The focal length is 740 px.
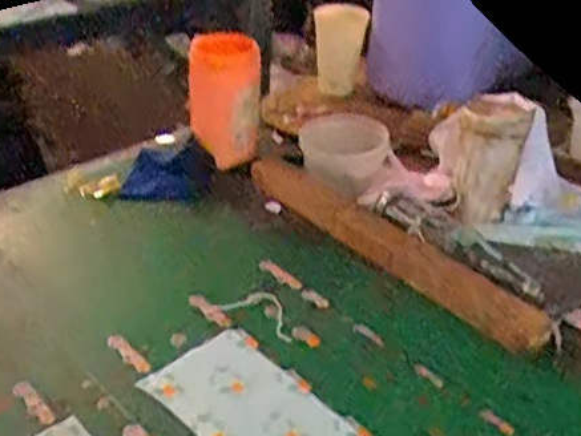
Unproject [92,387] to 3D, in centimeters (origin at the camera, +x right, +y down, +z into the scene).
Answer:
(-18.8, 16.1, 69.7)

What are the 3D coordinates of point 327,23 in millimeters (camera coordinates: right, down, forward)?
(61, -323, 1237)

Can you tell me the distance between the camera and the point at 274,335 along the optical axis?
76.6cm

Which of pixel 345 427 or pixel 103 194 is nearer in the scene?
pixel 345 427

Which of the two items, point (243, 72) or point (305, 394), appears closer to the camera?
point (305, 394)

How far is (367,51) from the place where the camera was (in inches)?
49.52

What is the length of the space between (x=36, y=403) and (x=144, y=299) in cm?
39.2

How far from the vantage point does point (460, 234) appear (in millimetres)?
893

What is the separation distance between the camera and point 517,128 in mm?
867

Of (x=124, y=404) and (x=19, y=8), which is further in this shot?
(x=19, y=8)

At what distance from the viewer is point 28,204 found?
98.6 centimetres

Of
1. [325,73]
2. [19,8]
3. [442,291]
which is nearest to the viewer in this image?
[442,291]

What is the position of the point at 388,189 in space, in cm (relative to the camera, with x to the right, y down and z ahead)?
(12.6, -3.7, 96.2)

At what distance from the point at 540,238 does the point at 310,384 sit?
345mm

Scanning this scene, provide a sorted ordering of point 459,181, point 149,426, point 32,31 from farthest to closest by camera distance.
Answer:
point 32,31, point 459,181, point 149,426

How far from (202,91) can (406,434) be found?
59.0 centimetres

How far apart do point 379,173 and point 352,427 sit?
40.8 cm

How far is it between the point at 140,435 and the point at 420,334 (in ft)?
1.00

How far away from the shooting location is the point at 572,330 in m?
0.78

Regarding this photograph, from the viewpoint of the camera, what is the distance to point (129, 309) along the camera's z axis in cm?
104.9

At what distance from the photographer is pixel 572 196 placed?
0.93 m

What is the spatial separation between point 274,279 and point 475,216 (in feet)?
0.83

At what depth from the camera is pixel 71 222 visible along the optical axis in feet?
3.34
